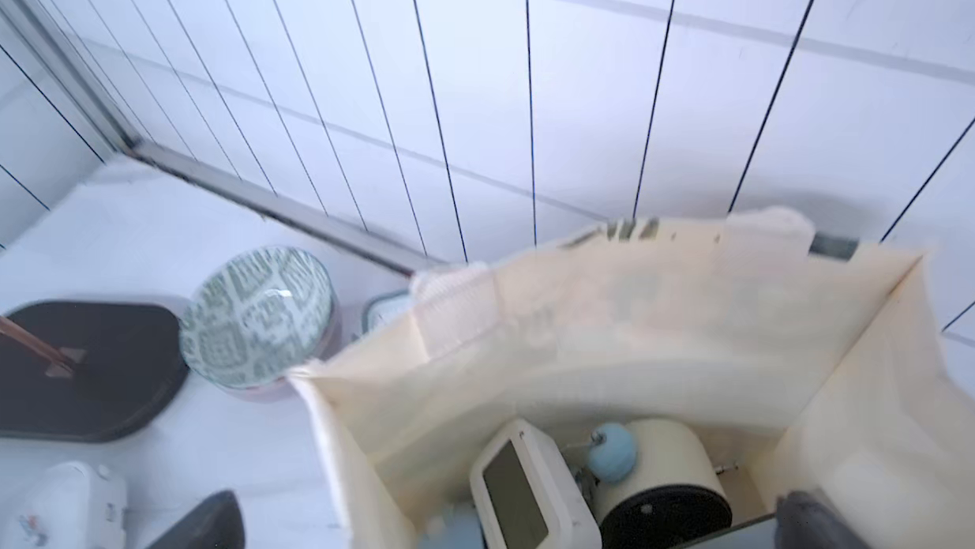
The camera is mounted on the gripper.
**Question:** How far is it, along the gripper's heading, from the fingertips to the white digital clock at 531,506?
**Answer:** Roughly 125 millimeters.

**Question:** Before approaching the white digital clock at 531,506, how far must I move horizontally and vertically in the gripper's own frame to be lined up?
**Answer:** 9 millimeters to the right and 165 millimeters down.

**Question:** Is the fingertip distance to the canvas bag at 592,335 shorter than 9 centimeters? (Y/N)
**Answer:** N

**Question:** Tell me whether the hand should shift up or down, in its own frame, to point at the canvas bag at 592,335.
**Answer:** Down.

